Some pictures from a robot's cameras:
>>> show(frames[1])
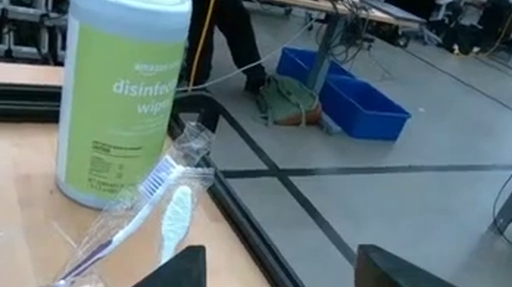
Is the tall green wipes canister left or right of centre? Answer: Left.
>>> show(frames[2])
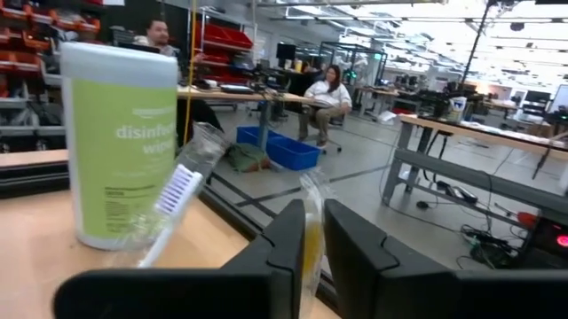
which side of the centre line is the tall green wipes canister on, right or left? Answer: Left.
